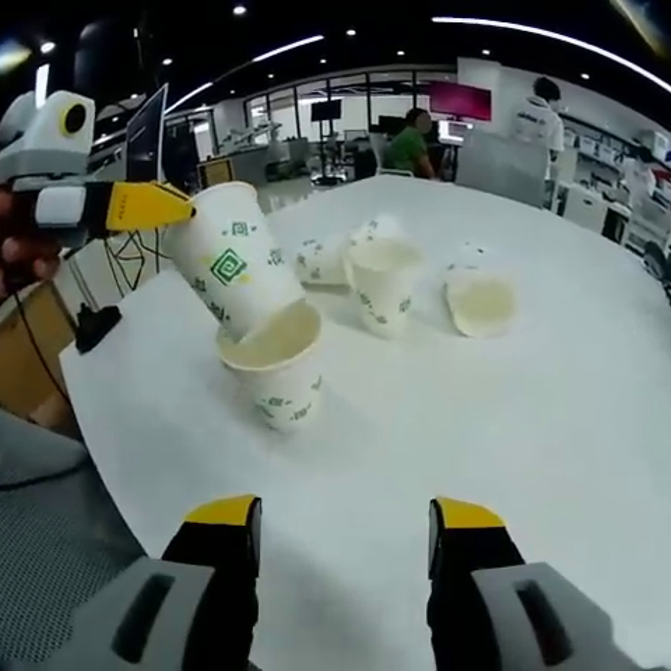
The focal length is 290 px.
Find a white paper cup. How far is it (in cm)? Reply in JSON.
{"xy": [386, 264], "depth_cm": 27.2}
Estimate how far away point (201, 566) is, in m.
0.055
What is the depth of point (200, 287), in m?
0.163
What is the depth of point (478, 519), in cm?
8.2
